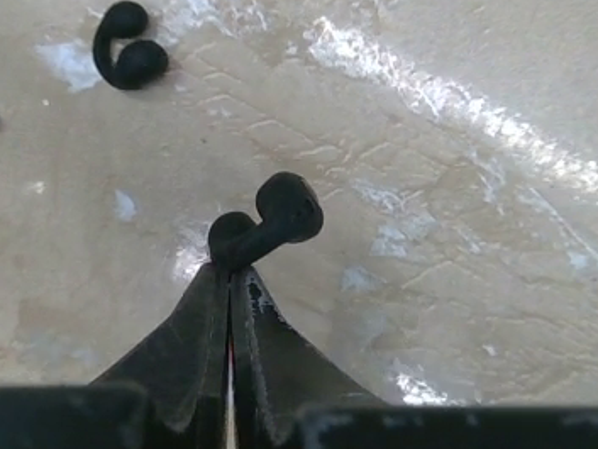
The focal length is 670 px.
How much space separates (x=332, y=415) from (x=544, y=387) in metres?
0.199

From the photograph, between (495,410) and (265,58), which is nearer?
(495,410)

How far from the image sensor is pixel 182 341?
0.314ft

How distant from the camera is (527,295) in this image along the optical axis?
0.691 ft

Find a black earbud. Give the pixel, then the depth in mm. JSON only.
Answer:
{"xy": [268, 221], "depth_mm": 137}

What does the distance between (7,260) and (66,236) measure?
0.073 feet

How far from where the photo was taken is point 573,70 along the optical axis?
0.664 ft

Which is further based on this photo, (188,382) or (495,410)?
(188,382)

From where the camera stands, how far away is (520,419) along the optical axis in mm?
35

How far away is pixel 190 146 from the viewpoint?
8.15 inches

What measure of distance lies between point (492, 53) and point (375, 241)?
0.066 meters

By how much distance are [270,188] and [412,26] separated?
0.088 m

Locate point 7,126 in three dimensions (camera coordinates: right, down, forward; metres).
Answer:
(-0.094, -0.032, 0.207)

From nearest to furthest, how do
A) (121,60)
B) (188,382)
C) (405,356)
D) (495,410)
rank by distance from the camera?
(495,410) → (188,382) → (121,60) → (405,356)

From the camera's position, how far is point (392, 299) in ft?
0.694

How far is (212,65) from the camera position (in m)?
0.204

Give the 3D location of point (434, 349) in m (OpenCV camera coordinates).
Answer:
(0.042, 0.039, 0.213)

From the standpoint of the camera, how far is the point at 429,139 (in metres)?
0.205
